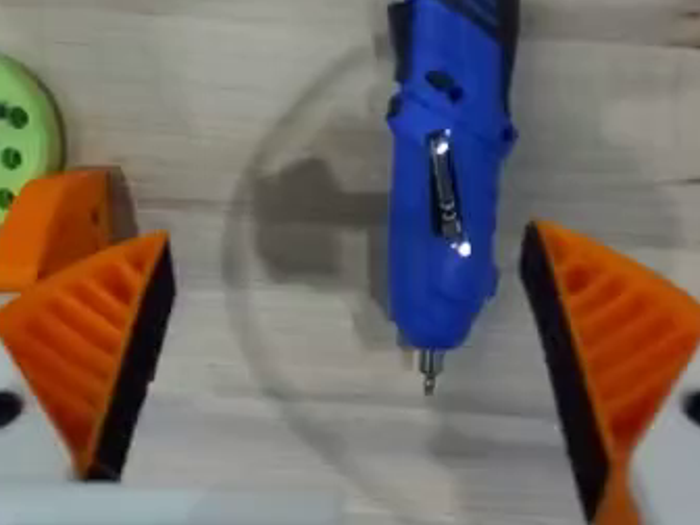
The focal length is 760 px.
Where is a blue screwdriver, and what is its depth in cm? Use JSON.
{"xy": [457, 11], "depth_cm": 31.2}
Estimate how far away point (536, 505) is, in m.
0.38
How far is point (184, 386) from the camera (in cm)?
37.8
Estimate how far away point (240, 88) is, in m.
0.36
